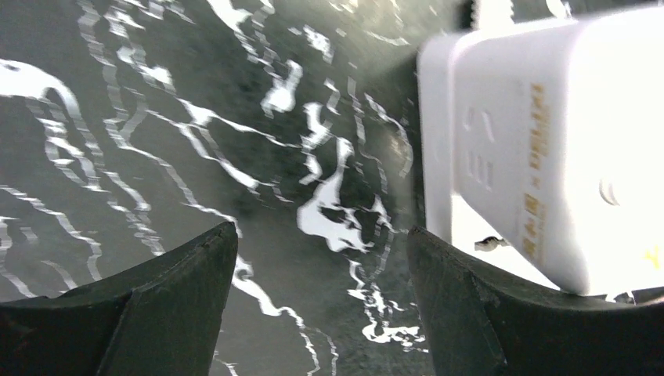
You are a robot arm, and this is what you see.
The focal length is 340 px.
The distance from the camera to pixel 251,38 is 13 cm.
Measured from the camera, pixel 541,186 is 7 cm away.
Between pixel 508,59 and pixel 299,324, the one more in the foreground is pixel 508,59.
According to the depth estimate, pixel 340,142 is 15 cm from the camera.
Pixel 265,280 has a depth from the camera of 17 cm.
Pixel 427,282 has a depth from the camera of 12 cm.
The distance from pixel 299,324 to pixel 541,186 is 15 cm.
